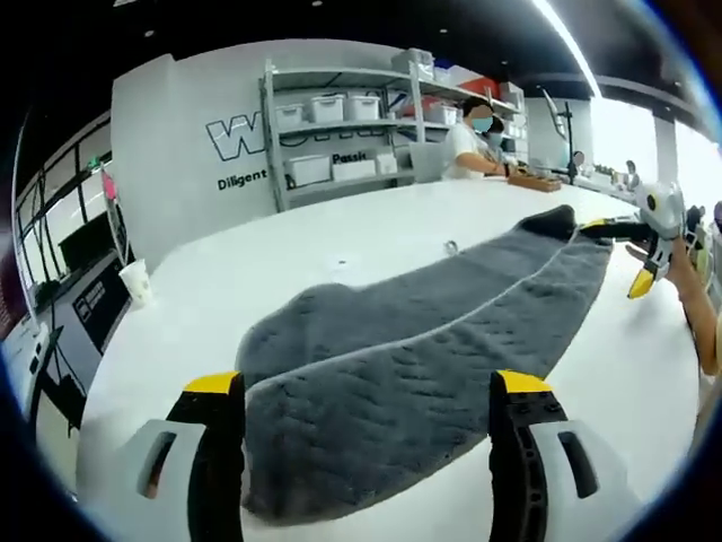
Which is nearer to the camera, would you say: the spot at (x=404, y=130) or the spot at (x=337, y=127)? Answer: spot at (x=337, y=127)
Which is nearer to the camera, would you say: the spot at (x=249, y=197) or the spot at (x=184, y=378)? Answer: spot at (x=184, y=378)
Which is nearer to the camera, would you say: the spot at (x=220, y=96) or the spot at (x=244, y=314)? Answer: spot at (x=244, y=314)
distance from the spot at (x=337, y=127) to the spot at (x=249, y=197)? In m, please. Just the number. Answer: 1.14
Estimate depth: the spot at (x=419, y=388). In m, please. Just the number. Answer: 0.16
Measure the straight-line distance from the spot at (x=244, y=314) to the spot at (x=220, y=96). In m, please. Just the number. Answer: 2.65
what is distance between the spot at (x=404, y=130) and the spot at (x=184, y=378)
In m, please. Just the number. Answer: 3.28
